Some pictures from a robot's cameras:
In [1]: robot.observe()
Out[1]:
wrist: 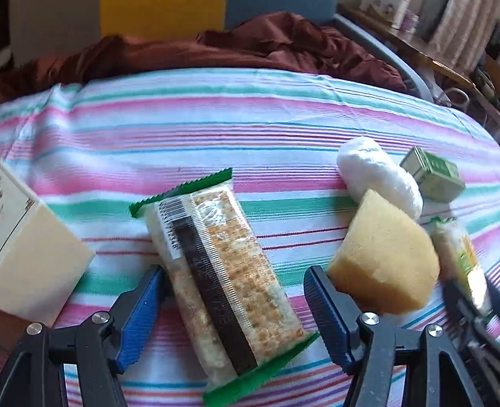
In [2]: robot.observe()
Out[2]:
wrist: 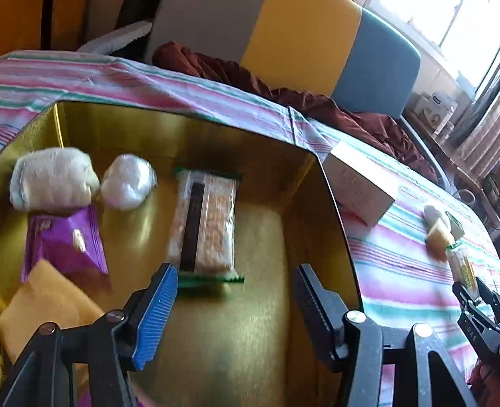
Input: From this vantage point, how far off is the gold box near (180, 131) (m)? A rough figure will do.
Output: 0.22 m
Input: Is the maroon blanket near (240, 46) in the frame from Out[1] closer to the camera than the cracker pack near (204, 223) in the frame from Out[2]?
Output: No
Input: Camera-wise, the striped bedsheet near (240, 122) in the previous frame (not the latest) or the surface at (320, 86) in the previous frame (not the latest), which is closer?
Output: The striped bedsheet near (240, 122) in the previous frame (not the latest)
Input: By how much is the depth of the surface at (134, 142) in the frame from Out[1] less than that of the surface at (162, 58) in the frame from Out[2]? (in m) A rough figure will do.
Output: 0.25 m
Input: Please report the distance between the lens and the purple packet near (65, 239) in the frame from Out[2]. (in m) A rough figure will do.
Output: 0.12 m
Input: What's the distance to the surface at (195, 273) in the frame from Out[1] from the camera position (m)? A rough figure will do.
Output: 0.10 m
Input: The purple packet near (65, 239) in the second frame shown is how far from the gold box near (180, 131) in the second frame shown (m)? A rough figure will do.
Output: 0.14 m
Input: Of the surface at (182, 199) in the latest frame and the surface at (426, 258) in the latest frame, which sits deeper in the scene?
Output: The surface at (426, 258) in the latest frame
